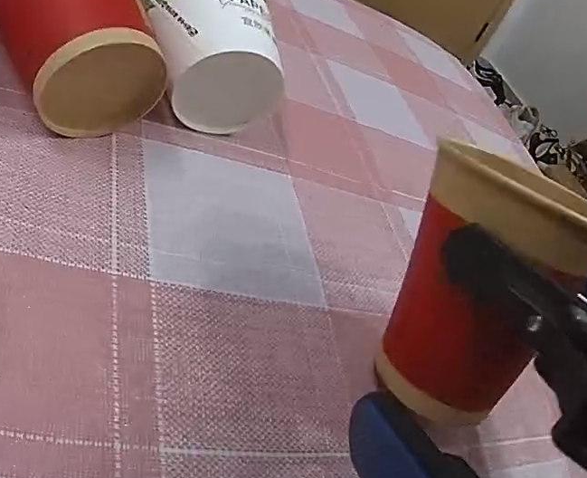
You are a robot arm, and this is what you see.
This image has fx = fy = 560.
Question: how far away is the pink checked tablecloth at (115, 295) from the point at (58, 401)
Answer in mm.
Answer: ~44 millimetres.

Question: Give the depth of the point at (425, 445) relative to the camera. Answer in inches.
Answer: ~3.9 inches.

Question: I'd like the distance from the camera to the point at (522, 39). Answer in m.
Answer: ~2.450 metres.

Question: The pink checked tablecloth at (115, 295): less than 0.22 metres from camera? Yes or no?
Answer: Yes.

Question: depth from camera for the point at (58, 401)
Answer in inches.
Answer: ~5.6 inches.

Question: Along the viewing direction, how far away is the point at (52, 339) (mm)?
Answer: ~153 millimetres.

